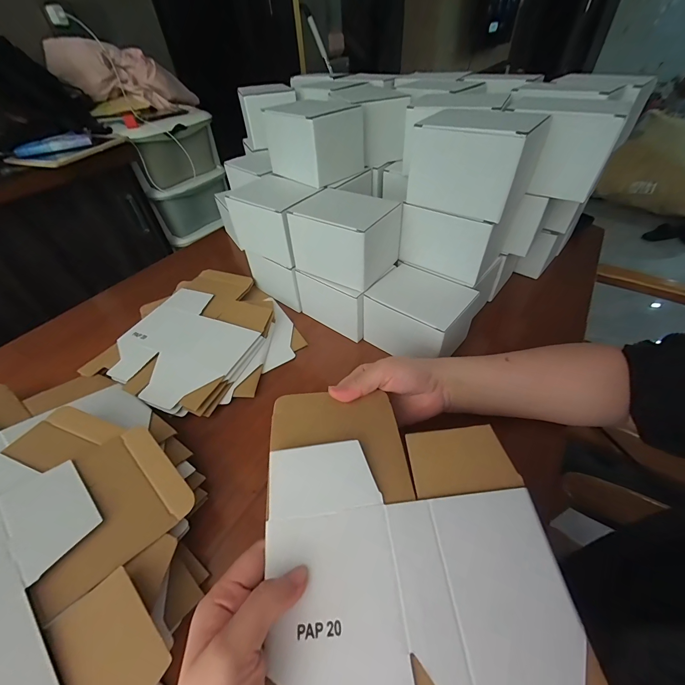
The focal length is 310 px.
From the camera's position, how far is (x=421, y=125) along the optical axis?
329mm

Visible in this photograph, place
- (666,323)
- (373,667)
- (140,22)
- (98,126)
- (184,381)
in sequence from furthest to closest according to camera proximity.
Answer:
(666,323) → (140,22) → (98,126) → (184,381) → (373,667)

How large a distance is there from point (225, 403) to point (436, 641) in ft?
0.987

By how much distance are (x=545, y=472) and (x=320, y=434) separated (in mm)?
383

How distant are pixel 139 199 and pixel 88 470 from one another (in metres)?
1.070

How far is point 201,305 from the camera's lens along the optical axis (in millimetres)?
492

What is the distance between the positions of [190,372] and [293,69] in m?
2.399

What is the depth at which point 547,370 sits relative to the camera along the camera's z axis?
32.5 centimetres

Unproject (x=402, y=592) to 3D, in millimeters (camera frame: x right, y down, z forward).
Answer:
(39, 161, 203)

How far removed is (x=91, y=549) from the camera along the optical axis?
23.8 centimetres

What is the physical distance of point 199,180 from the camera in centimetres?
107.1

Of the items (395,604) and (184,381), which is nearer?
(395,604)

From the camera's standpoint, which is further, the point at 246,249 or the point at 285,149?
the point at 246,249

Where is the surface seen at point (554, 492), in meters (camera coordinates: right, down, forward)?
(0.303, 0.215, 0.450)

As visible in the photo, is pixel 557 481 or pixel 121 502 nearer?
pixel 121 502

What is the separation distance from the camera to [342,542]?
0.720 feet

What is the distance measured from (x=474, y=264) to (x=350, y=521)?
0.314 metres

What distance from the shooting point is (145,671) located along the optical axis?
197 mm

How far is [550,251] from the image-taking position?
494mm

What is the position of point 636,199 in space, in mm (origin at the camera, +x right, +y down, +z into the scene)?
(1679, -815, 1797)

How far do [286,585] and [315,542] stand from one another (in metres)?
0.031

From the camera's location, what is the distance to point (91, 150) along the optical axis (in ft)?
2.845

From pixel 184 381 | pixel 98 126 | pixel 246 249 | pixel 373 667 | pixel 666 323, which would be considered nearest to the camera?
pixel 373 667
